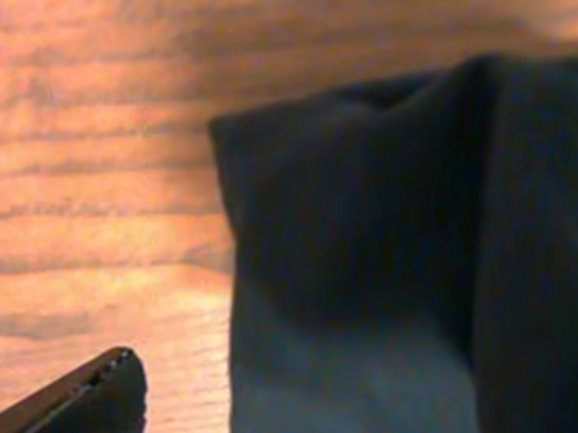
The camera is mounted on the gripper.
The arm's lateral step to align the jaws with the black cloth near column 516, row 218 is 1.3 in right.
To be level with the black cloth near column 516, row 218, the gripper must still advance 1.0 in.
